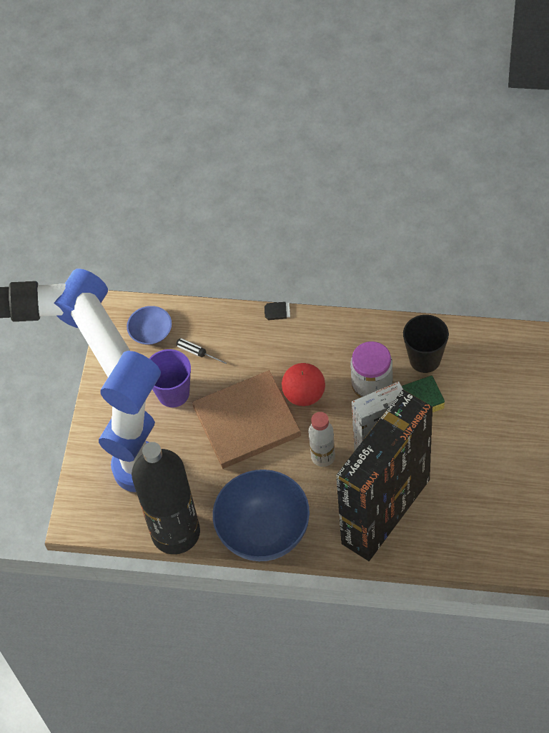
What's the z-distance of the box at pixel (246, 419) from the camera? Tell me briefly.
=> Seen from the camera, the box at pixel (246, 419) lies at a depth of 283 cm.
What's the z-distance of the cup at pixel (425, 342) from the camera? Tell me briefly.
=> Seen from the camera, the cup at pixel (425, 342) lies at a depth of 290 cm.
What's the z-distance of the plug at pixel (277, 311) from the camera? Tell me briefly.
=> Seen from the camera, the plug at pixel (277, 311) lies at a depth of 296 cm.
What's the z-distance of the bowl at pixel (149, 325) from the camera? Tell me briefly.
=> Seen from the camera, the bowl at pixel (149, 325) lies at a depth of 297 cm.
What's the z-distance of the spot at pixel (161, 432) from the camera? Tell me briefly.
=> Seen from the camera, the spot at pixel (161, 432) lies at a depth of 285 cm.
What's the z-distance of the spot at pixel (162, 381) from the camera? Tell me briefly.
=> Seen from the camera, the spot at pixel (162, 381) lies at a depth of 290 cm.
